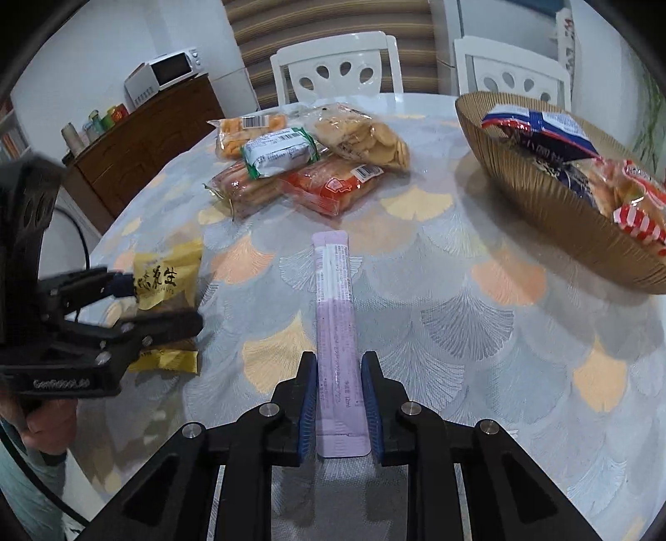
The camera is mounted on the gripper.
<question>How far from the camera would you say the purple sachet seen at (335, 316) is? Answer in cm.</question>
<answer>14.2 cm</answer>
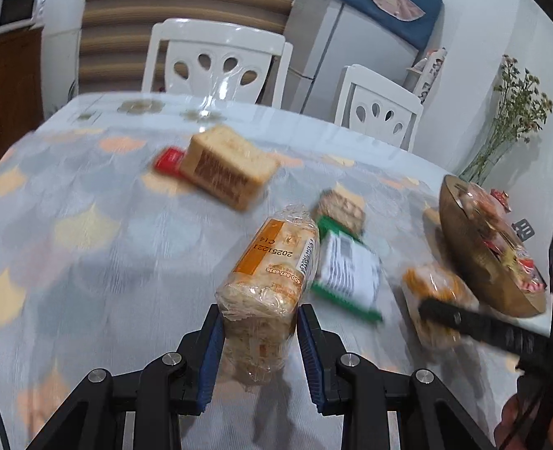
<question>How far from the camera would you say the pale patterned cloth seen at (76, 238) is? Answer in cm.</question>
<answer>14.2 cm</answer>
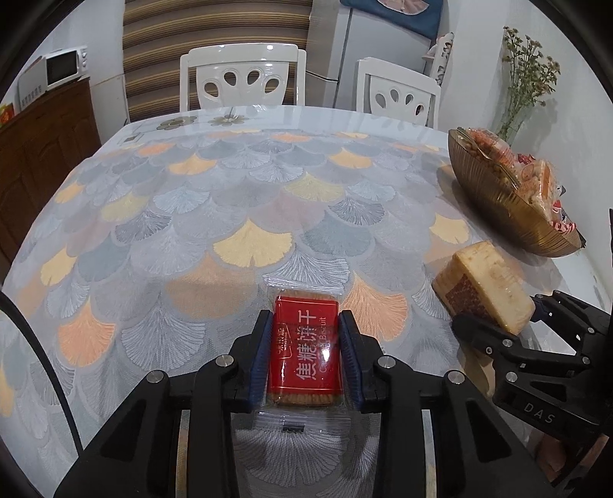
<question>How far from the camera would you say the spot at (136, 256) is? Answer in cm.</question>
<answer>14.3 cm</answer>
